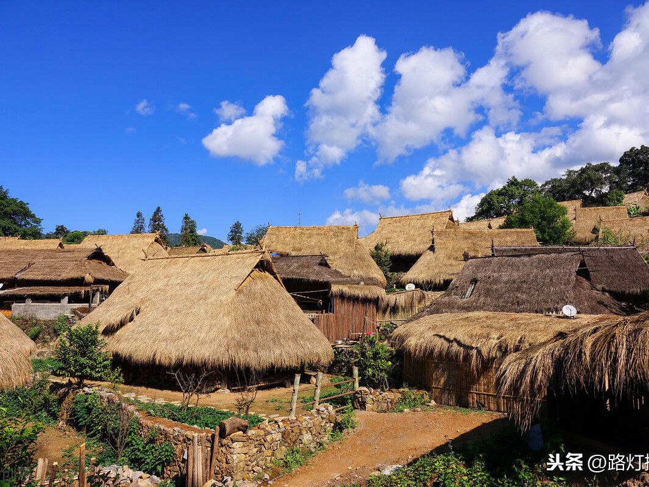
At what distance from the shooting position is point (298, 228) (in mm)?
31160

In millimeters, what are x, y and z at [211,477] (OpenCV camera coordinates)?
(-2237, 4658, 8654)

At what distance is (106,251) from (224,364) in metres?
27.6

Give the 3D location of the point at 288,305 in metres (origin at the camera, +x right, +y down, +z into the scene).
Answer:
(-1.31, 2.27, 15.94)

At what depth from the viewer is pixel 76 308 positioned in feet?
75.1

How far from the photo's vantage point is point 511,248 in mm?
22669

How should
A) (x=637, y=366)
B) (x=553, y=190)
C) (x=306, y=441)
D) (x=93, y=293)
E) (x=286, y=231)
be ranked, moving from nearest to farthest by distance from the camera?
1. (x=637, y=366)
2. (x=306, y=441)
3. (x=93, y=293)
4. (x=286, y=231)
5. (x=553, y=190)

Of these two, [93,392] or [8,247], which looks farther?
[8,247]

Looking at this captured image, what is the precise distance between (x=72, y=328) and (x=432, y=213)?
2694 cm

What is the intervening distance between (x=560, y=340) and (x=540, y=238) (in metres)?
31.3

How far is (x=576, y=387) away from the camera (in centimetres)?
665

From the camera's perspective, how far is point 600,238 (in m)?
31.3

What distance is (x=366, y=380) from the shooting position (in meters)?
14.5

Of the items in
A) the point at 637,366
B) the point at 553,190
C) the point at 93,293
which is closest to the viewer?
the point at 637,366

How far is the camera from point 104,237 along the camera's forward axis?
37.6m

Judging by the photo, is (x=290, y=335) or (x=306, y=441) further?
(x=290, y=335)

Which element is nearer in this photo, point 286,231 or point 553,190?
point 286,231

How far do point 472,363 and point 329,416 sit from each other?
4392 mm

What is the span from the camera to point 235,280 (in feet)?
50.3

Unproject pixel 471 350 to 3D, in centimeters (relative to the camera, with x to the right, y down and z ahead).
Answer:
(417, 304, 1224)

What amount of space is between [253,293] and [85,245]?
2794cm

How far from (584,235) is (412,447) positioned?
3243 centimetres

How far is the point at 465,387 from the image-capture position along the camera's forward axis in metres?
12.6
